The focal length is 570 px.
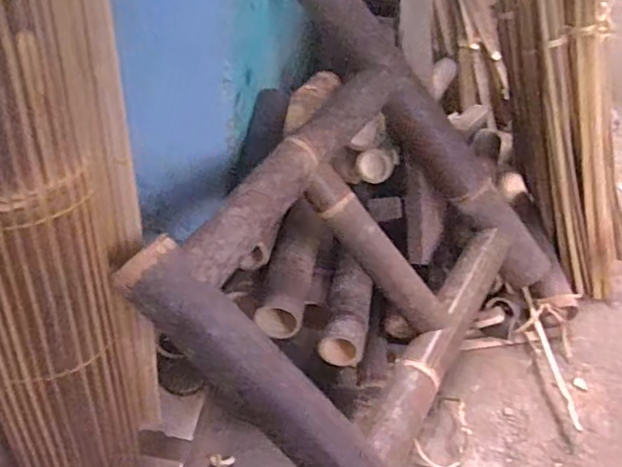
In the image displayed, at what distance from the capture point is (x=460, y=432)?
34.09 inches

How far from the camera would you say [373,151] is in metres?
1.011

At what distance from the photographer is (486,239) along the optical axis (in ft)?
3.067

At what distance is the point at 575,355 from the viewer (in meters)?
1.006

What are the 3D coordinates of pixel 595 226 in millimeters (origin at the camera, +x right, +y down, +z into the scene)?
(525, -13, 1049)

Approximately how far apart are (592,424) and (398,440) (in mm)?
400

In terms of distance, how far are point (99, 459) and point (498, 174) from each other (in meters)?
0.947

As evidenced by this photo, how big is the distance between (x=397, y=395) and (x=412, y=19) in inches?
28.03

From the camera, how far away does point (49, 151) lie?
0.497 m

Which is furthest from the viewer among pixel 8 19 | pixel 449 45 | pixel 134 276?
pixel 449 45

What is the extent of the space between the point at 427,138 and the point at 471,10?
614mm

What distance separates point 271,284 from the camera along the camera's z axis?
87.0 cm

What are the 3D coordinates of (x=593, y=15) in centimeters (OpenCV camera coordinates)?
(42.8, -32.8, 86.5)

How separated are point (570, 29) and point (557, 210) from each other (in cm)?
32.0

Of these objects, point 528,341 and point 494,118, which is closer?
point 528,341

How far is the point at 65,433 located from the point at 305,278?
15.42 inches

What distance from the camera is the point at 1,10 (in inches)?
17.02

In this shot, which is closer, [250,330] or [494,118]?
[250,330]

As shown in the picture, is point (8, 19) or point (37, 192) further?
point (37, 192)

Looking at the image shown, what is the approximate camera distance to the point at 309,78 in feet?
3.948

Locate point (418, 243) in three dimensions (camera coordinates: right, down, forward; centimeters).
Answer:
(18.4, 1.7, 97.3)

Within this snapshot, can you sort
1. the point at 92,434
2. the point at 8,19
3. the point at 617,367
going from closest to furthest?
the point at 8,19, the point at 92,434, the point at 617,367

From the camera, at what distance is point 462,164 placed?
95.2 cm
